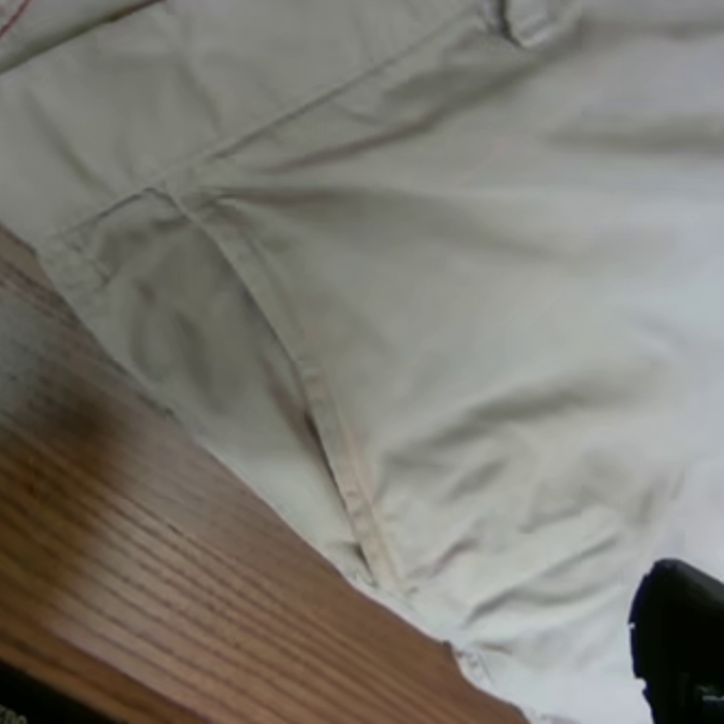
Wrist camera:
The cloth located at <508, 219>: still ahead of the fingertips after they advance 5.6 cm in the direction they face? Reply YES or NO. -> YES
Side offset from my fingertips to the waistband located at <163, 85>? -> left by 3.8 cm
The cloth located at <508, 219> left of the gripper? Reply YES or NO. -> NO
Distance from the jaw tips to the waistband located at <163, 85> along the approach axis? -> about 12.5 cm
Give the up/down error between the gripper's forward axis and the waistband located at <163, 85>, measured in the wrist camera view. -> up by 5.0 cm
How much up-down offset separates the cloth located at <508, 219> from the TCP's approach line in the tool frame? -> up by 1.2 cm
